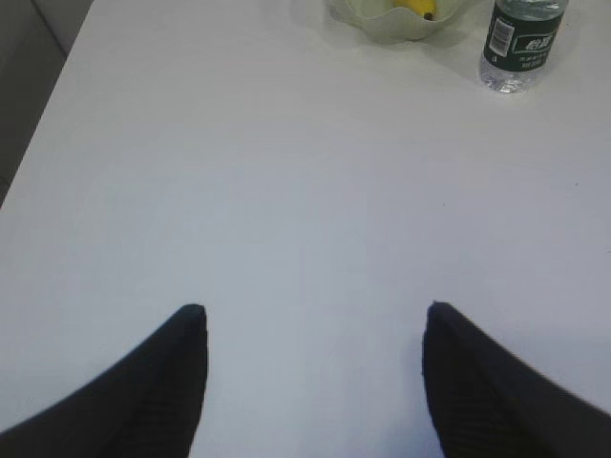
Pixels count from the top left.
Relative to the camera, the point at 335,286 sits at a depth of 0.362m.
Measured from the camera, the point at 317,279 is 0.366m away.
The point at 507,245 lies at roughly 0.372m from the camera.
The range from the camera to the point at 132,32 is 0.580m.
The z-distance from the camera to the point at 206,86 is 0.512m.
From the lens, the point at 370,385 is about 0.317m away.
The image puts the point at 162,280 at a depth of 0.376m.
